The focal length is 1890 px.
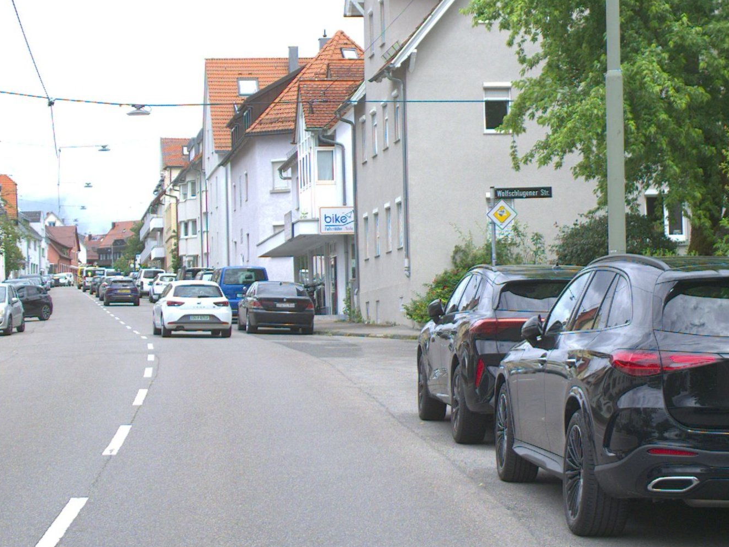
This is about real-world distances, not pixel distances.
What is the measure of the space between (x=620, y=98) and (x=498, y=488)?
65.6 ft

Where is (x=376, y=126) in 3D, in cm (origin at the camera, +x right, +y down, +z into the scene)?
(36, -456, 5932)

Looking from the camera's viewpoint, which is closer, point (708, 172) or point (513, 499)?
point (513, 499)

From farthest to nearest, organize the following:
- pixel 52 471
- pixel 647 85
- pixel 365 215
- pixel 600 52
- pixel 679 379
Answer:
pixel 365 215, pixel 600 52, pixel 647 85, pixel 52 471, pixel 679 379

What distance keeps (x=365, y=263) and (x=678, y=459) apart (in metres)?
55.7

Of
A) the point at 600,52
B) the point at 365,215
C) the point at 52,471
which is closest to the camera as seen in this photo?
the point at 52,471

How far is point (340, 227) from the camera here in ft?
213

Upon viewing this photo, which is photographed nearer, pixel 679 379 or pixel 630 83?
pixel 679 379

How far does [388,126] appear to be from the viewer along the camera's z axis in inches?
2243

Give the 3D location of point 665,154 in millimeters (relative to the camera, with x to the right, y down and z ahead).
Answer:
(5449, -2140, 34338)

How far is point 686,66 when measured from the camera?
111 ft

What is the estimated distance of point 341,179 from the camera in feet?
217

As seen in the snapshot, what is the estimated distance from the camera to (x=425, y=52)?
165 ft

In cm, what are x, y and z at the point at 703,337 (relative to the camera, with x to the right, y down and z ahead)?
(182, 34, 1019)

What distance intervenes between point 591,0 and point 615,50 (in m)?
1.78

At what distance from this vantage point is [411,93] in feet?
173

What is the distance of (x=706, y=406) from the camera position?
10.0m

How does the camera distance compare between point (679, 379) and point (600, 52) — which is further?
point (600, 52)

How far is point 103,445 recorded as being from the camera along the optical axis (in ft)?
54.1

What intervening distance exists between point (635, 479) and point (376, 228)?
162 ft

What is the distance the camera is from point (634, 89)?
100 feet

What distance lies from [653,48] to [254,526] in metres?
23.6

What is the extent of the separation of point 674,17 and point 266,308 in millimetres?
21644
